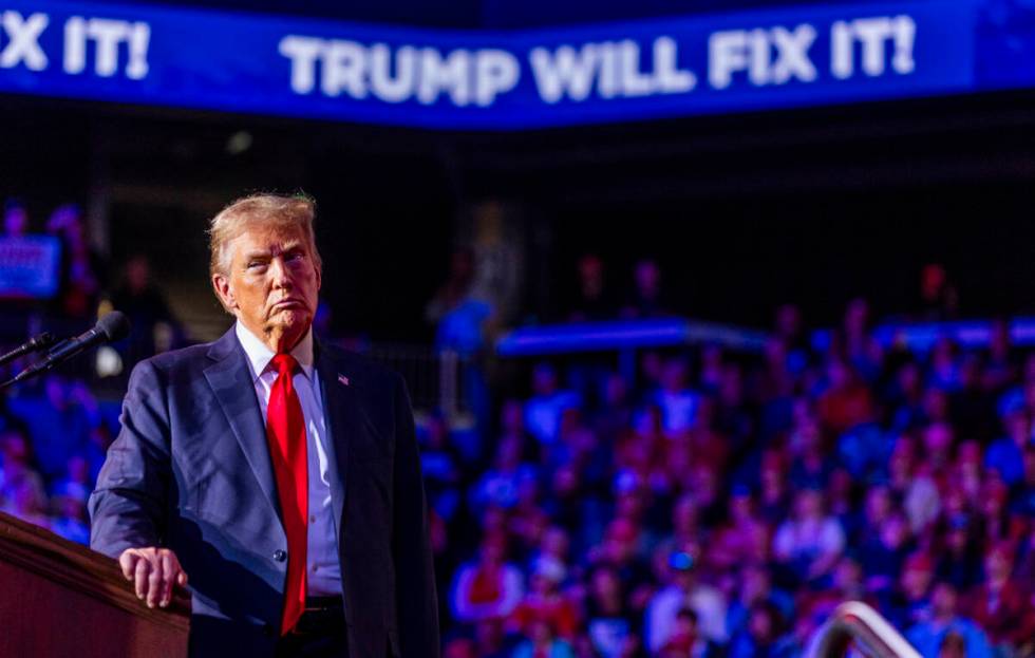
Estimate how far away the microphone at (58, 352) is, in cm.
638.4
